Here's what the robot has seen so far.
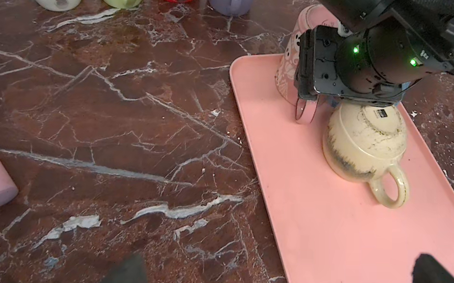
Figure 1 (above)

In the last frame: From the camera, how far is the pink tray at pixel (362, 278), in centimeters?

Roughly 36.2 centimetres from the viewpoint.

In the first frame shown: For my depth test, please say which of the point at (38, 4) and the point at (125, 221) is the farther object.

Farther: the point at (38, 4)

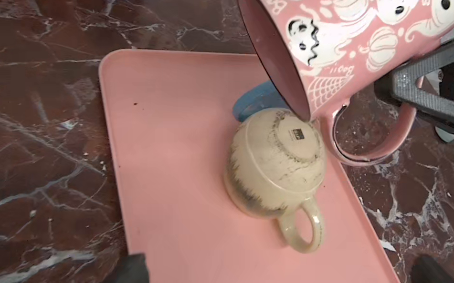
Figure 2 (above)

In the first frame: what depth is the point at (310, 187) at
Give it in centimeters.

About 40.4 centimetres.

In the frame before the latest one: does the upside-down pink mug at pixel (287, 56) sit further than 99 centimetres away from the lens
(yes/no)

no

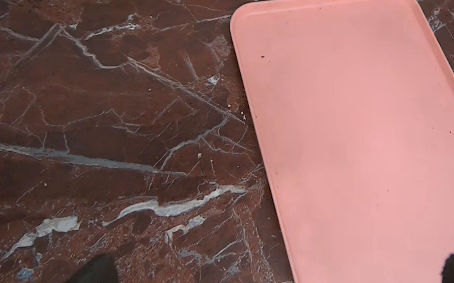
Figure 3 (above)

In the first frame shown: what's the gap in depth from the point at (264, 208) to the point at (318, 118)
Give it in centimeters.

It's 6.8 centimetres farther away.

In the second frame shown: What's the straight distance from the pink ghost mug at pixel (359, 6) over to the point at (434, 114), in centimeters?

Around 8.4 centimetres.

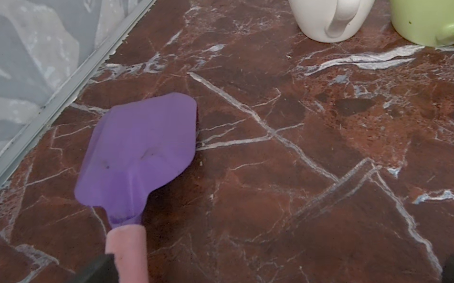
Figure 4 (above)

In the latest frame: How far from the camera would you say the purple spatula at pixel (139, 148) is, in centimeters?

Approximately 19.8 centimetres.

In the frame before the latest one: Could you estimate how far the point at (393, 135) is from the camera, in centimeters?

Approximately 34.8 centimetres.

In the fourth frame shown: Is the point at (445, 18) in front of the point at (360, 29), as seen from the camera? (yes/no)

yes

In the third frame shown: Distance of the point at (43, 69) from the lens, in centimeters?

The depth is 35.0 centimetres.

